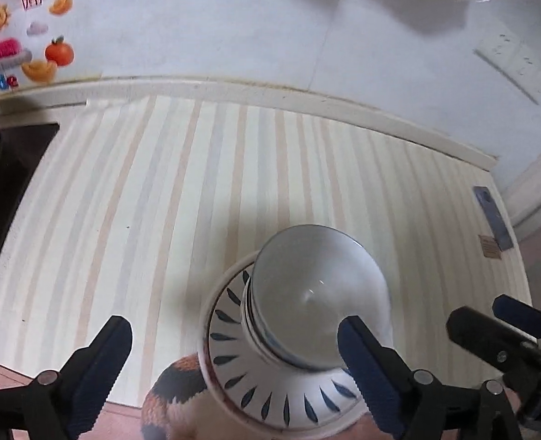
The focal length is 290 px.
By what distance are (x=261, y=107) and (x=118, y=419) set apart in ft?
1.685

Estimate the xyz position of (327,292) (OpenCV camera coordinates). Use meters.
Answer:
(0.051, 0.063, 0.242)

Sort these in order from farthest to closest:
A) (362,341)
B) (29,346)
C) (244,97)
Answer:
1. (244,97)
2. (29,346)
3. (362,341)

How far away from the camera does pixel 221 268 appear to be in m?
0.323

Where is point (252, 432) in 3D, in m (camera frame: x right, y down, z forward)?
(-0.012, 0.220, 0.234)

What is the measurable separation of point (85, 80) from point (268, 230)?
16.99 inches

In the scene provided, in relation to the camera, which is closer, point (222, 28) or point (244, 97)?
point (222, 28)

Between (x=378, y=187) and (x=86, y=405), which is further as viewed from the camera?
(x=378, y=187)

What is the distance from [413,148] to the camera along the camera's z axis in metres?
0.532

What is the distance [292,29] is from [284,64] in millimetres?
69

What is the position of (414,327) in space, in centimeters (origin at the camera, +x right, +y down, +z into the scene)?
(20.3, 14.3, 33.5)

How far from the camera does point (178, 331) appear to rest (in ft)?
0.902

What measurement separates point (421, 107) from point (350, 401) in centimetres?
52.1

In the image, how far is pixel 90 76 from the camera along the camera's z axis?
1.282 feet

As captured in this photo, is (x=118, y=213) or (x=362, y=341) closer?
(x=362, y=341)

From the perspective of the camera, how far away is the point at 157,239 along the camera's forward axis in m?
0.323

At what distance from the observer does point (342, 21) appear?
344 mm

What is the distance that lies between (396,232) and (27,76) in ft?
2.373

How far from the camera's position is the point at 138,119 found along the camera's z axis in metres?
0.417

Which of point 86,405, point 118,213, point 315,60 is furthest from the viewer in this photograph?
point 315,60

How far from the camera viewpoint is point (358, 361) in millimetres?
92

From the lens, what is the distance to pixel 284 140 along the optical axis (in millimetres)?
451

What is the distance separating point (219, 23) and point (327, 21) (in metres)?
0.162
